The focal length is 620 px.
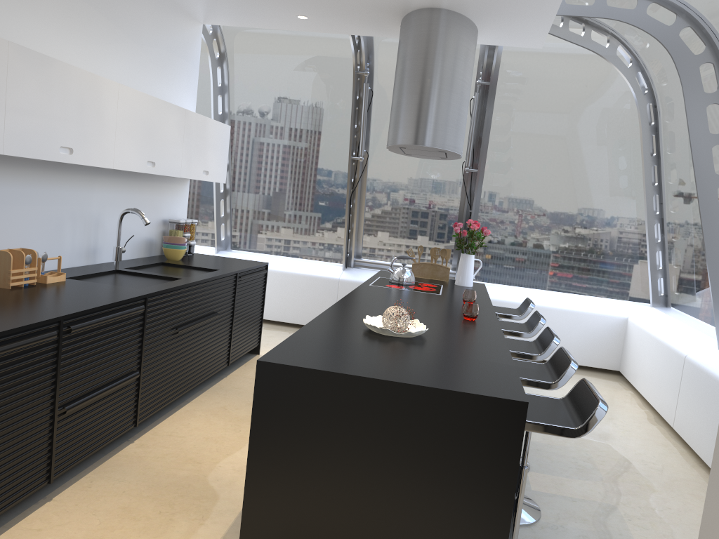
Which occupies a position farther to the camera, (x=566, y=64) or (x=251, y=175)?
(x=251, y=175)

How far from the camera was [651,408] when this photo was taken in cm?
542

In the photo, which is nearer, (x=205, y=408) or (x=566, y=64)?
(x=205, y=408)

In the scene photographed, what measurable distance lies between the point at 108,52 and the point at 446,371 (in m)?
3.24

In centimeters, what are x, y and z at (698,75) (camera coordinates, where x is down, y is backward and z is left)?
(-140, -449, -245)

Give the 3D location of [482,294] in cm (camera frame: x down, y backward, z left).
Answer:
(20, -510, -100)

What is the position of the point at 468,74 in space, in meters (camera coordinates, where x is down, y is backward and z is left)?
(-1.47, -4.68, -0.82)

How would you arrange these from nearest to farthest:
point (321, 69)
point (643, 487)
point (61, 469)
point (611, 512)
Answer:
point (61, 469), point (611, 512), point (643, 487), point (321, 69)

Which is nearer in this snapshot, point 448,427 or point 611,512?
point 448,427

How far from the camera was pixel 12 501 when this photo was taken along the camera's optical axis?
255 centimetres

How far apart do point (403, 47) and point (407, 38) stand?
0.08m

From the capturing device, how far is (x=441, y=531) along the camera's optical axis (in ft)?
7.54

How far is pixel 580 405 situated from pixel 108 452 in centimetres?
245

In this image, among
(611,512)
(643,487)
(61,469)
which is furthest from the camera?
(643,487)

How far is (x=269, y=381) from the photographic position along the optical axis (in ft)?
7.71

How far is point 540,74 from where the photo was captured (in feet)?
20.2

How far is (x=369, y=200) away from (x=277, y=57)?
1823 millimetres

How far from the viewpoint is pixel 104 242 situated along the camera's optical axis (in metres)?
4.44

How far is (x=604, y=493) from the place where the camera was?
356cm

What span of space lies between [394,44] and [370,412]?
4812 millimetres

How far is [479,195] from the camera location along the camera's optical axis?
6.77 metres

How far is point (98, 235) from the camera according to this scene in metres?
4.35

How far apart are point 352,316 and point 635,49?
4063 millimetres
